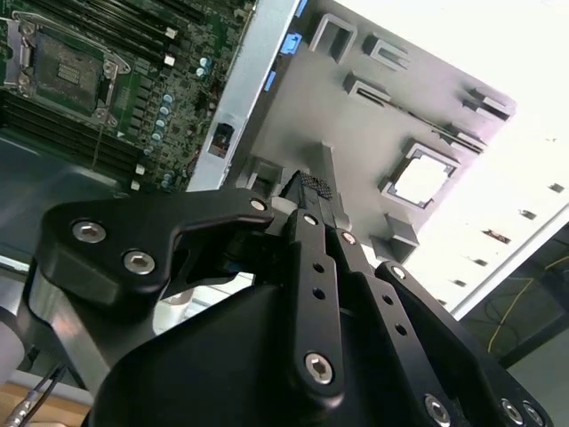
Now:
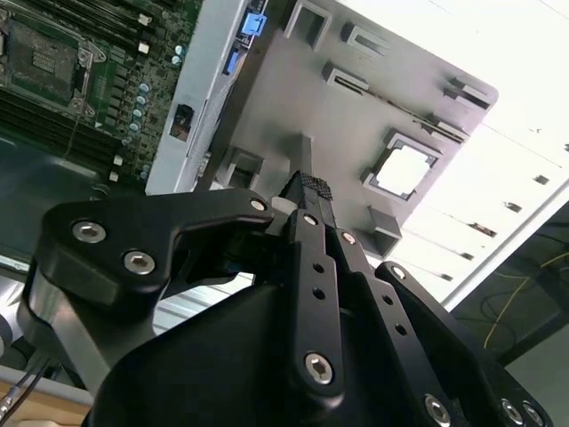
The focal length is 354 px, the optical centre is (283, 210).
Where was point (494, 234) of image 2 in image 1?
[509, 241]
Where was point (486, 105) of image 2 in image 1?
[506, 116]
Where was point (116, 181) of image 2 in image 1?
[137, 189]
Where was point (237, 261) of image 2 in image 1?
on the gripper
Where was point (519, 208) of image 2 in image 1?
[534, 216]
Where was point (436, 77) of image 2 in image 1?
[456, 89]
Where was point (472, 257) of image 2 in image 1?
[486, 263]
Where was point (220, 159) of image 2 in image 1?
[241, 168]
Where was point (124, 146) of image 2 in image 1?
[145, 155]
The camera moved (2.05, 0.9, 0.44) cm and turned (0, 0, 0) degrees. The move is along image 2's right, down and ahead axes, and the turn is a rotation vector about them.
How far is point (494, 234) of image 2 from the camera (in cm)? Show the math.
In image 1: (509, 241)
Lens distortion: small
Corrected for the turn = (509, 241) rotated by (0, 0, 0) degrees = (509, 241)
Shift in x = 509 − 494 = 15 px
Pixels from centre = 509 − 283 = 226 px
Depth = (focal length × move right − pixels from centre × move ahead) ÷ shift = (354 × 2.05 − 226 × 0.44) ÷ 15 = (725.7 − 99.44) ÷ 15 = 626.26 ÷ 15 = 41.8 cm
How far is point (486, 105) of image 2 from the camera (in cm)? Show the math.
In image 1: (506, 116)
Lens distortion: small
Corrected for the turn = (506, 116) rotated by (0, 0, 0) degrees = (506, 116)
Shift in x = 506 − 486 = 20 px
Pixels from centre = 506 − 283 = 223 px
Depth = (focal length × move right − pixels from centre × move ahead) ÷ shift = (354 × 2.05 − 223 × 0.44) ÷ 20 = (725.7 − 98.12) ÷ 20 = 627.58 ÷ 20 = 31.4 cm
